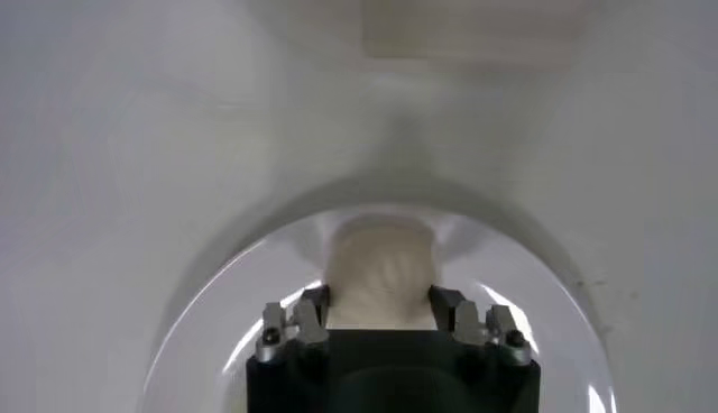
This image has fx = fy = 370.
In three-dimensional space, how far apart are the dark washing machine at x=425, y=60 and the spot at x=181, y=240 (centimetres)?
Not in the image
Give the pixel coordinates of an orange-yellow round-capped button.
Not in frame
